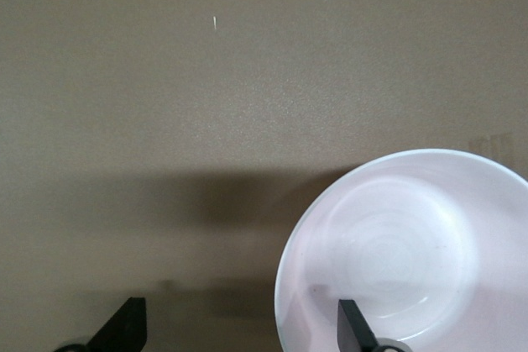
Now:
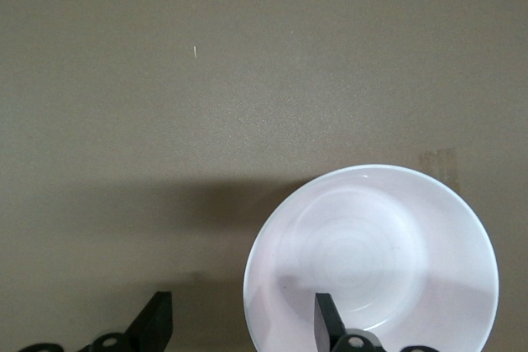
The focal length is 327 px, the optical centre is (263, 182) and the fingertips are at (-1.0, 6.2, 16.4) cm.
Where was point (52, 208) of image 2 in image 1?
[55, 200]
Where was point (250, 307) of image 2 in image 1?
[286, 317]
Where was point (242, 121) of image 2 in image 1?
[267, 102]
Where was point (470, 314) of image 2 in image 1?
out of view
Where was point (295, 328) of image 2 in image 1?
[328, 338]
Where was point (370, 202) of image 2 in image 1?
[413, 195]
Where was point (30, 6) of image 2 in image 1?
out of view
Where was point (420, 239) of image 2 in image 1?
[471, 237]
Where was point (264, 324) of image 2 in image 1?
[302, 337]
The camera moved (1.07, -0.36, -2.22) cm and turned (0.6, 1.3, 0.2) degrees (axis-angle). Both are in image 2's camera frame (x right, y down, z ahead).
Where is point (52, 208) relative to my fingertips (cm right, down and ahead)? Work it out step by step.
Same point in image 1: (55, 200)
Lens distortion: small
With the camera's turn undone = (55, 200) rotated by (-0.6, -1.3, -0.2) degrees = (44, 204)
Shift in x = 44 - 52 = -8 px, too small to triangulate
Estimated depth: about 19.0 cm
Right of the camera = (x - centre x) * depth / focal length = (52 - 263) * 19.0 / 327 = -12.3 cm
Down from the camera = (y - centre y) * depth / focal length = (208 - 182) * 19.0 / 327 = 1.5 cm
From the fingertips = (right, down, depth) - fingertips = (-12.3, 1.5, 19.0) - (-1.0, 6.2, 16.4) = (-11.3, -4.7, 2.6) cm
Between the fingers? no
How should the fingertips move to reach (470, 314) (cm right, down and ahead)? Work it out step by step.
Same point in image 1: out of view, so can't triangulate
Estimated depth: about 16.0 cm
Right of the camera: about 10.3 cm
Down from the camera: about 6.6 cm
From the fingertips = (right, down, depth) - fingertips = (10.3, 6.6, 16.0) - (-1.0, 6.2, 16.4) = (11.3, 0.4, -0.4) cm
Between the fingers? no
